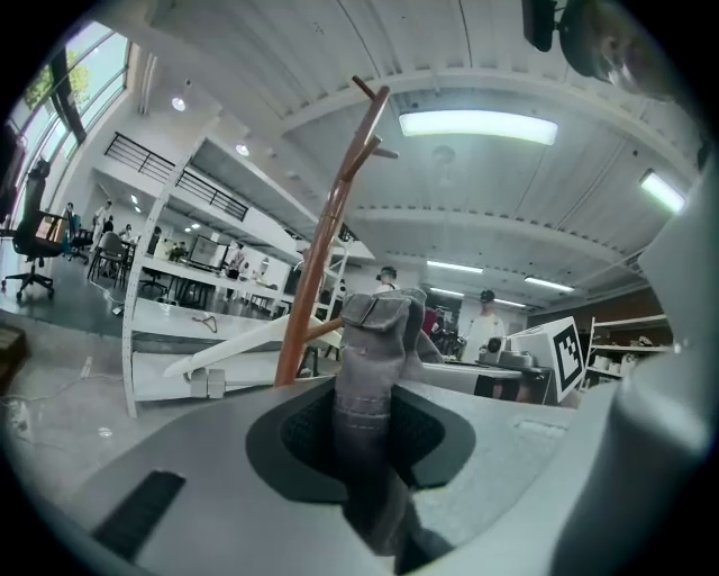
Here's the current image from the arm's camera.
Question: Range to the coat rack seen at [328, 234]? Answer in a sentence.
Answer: In camera coordinates, the coat rack seen at [328, 234] has a depth of 0.3 meters.

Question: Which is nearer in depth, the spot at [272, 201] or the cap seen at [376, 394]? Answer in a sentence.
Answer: Of the two, the spot at [272, 201] and the cap seen at [376, 394], the one nearest the camera is the cap seen at [376, 394].

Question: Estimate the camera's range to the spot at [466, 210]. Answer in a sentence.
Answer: In this image, the depth of the spot at [466, 210] is roughly 2.3 meters.

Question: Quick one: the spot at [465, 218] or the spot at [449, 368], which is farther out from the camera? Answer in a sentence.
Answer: For the spot at [449, 368] versus the spot at [465, 218], the deeper object is the spot at [465, 218].

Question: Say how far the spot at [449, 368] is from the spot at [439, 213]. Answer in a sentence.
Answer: Measured point to point, the spot at [449, 368] and the spot at [439, 213] are 3.0 meters apart.

